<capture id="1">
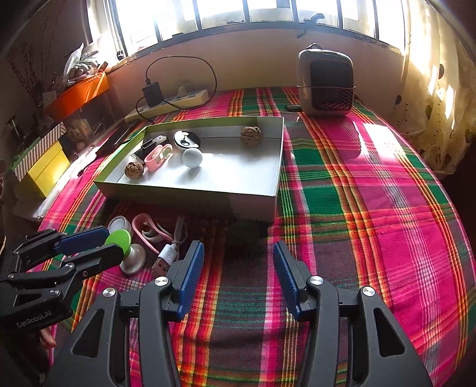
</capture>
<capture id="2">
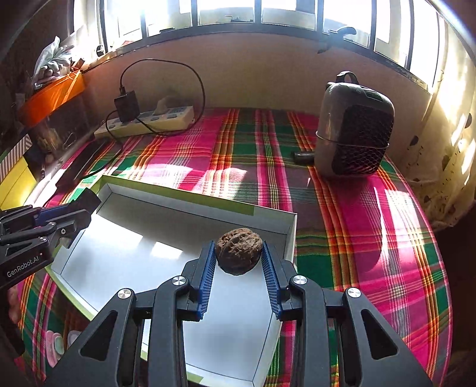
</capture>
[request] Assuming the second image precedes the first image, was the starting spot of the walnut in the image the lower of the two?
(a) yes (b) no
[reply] a
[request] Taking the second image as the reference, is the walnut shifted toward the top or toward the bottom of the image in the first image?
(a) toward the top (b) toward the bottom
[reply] a
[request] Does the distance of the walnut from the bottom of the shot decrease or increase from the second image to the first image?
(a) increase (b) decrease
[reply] a
